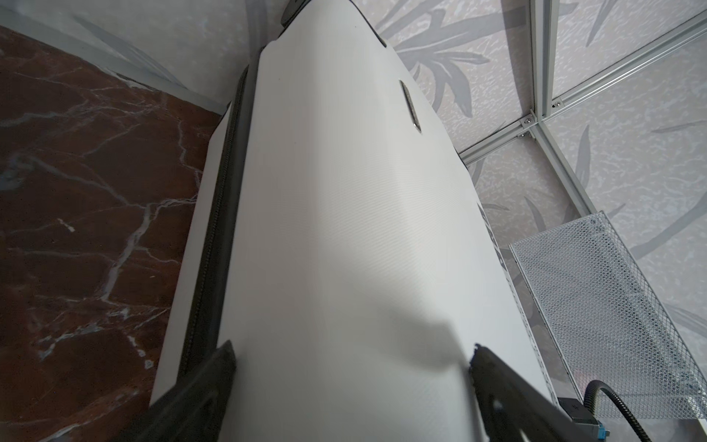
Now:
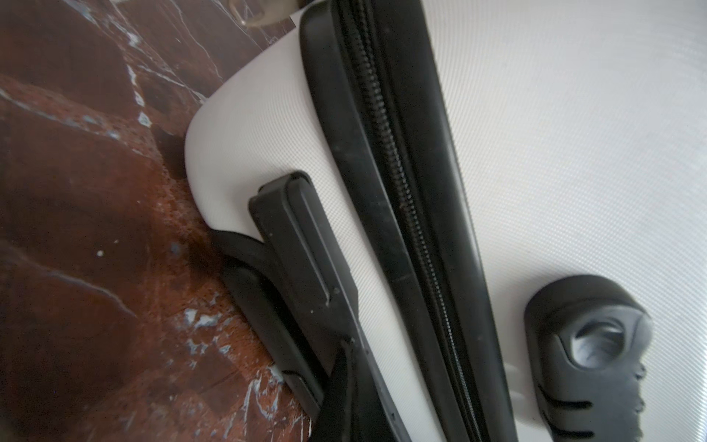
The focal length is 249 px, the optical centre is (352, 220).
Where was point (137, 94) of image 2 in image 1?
[139, 351]
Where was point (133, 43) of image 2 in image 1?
[126, 316]
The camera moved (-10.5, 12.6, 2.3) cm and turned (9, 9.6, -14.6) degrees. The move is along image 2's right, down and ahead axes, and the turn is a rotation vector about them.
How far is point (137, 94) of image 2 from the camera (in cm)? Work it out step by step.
In image 1: (139, 351)
Lens distortion: small, but non-square pixels can throw off triangulation
Depth by eye: about 11.8 cm
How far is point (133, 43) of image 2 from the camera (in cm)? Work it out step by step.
In image 1: (126, 316)
Lens distortion: small, but non-square pixels can throw off triangulation
Depth by eye: about 12.2 cm
